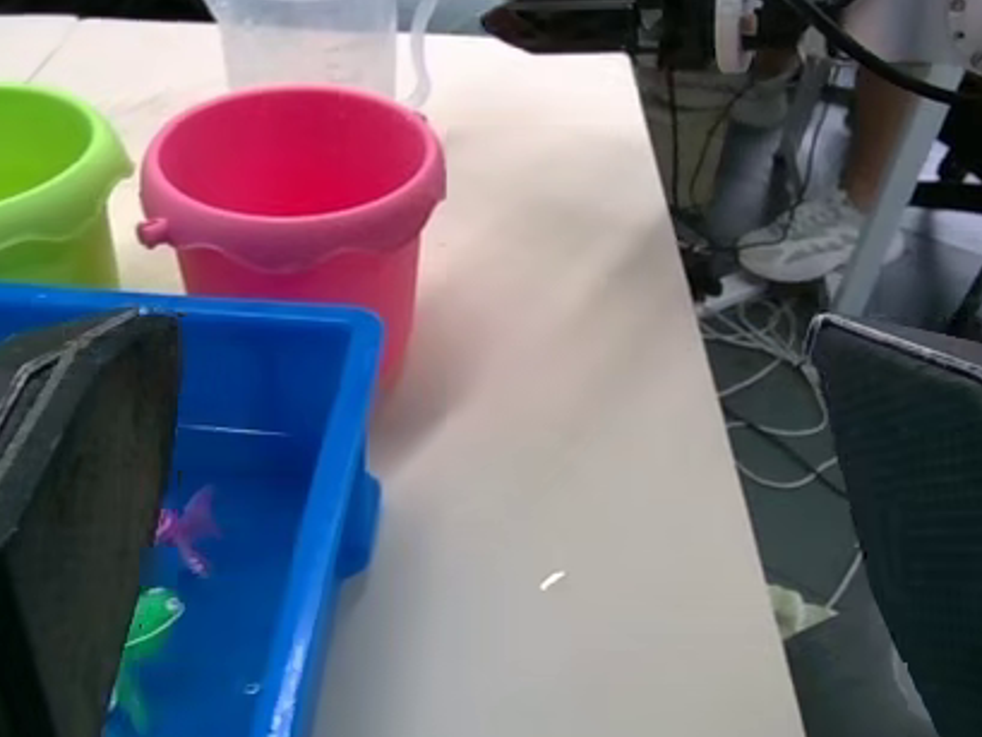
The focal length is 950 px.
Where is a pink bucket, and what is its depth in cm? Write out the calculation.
Position in the image: (289, 190)
Endpoints: (157, 136), (417, 254)
Size in pixels = √((417 - 157)² + (254 - 136)²) = 286 px
Physical size ≈ 10.7 cm
Depth = focal length · physical size / size in pixels = 950 · 10.7 / 286 = 35.5 cm
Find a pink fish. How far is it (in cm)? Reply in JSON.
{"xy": [183, 526], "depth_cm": 30.8}
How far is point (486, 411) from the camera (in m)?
0.38
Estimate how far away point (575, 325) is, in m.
0.41
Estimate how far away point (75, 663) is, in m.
0.07
